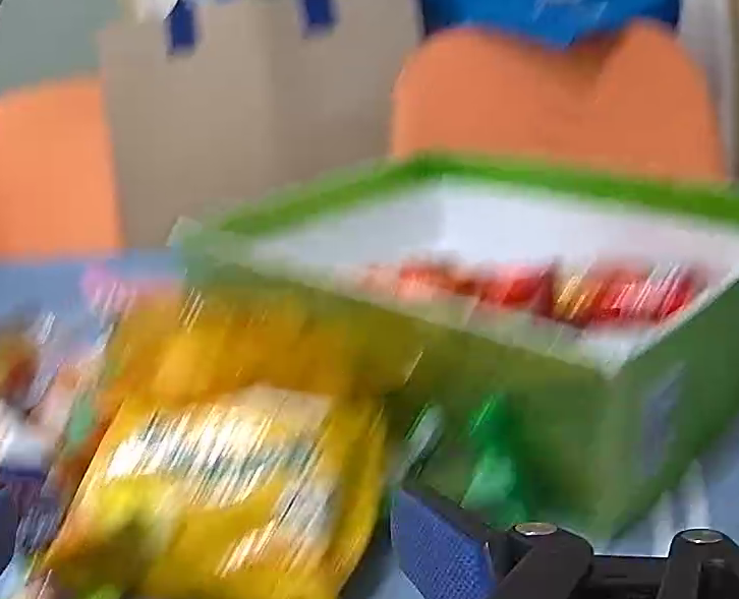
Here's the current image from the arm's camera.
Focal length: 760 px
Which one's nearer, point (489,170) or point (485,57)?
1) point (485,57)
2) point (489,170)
2
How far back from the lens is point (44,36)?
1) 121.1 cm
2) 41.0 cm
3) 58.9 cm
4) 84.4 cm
1
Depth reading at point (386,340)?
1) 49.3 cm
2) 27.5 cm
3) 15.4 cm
2
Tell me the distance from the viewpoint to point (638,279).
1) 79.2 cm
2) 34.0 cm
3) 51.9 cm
2
